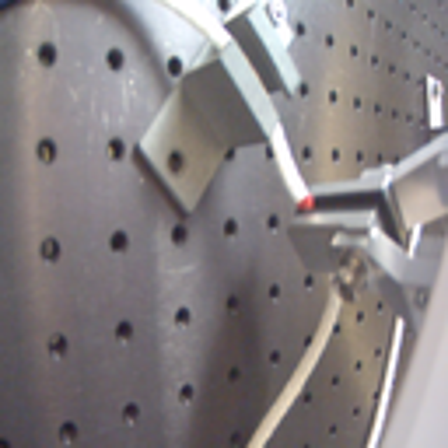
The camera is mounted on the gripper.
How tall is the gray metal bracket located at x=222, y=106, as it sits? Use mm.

28 mm.

